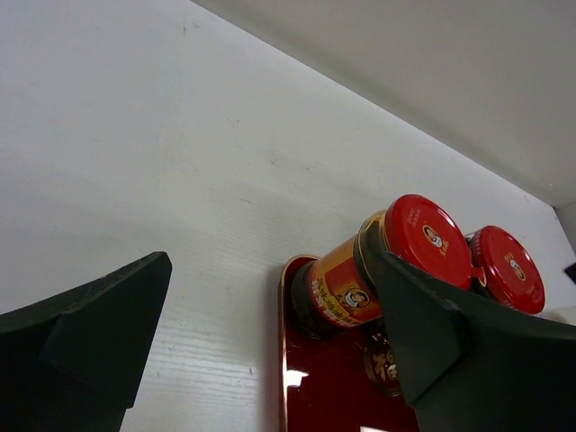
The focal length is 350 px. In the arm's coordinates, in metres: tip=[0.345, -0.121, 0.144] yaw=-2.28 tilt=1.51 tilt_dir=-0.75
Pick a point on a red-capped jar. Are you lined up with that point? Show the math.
Red-capped jar: pixel (333, 292)
Where the gripper would land if lowered vertically: (178, 339)
Error right in the picture ≈ 0.081 m
Error up in the picture ≈ 0.026 m
Picture right, in the arm's axes = (cos(yaw), sin(yaw)) = (cos(-2.28), sin(-2.28)) = (-0.651, -0.759)
Picture up, in the arm's axes = (-sin(yaw), cos(yaw)) = (0.759, -0.651)
Move = error right × picture right + error up × picture up = 0.081 × (-0.651, -0.759) + 0.026 × (0.759, -0.651) = (-0.033, -0.078) m
Goal = tip + move = (0.345, -0.121) + (-0.033, -0.078) = (0.312, -0.199) m
Length of the move = √((-0.033)² + (-0.078)²) = 0.085 m
Lined up (within 0.02 m)? 0.085 ≥ 0.02, so no
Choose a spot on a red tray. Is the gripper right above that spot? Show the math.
Red tray: pixel (328, 393)
Where the gripper would land if lowered vertically: (178, 339)
Error right in the picture ≈ 0.123 m
Error up in the picture ≈ -0.025 m
Picture right, in the arm's axes = (cos(yaw), sin(yaw)) = (cos(-2.28), sin(-2.28)) = (-0.651, -0.759)
Picture up, in the arm's axes = (-sin(yaw), cos(yaw)) = (0.759, -0.651)
Move = error right × picture right + error up × picture up = 0.123 × (-0.651, -0.759) + (-0.025) × (0.759, -0.651) = (-0.099, -0.077) m
Goal = tip + move = (0.345, -0.121) + (-0.099, -0.077) = (0.246, -0.198) m
Length of the move = √((-0.099)² + (-0.077)²) = 0.125 m
Lined up (within 0.02 m)? 0.125 ≥ 0.02, so no
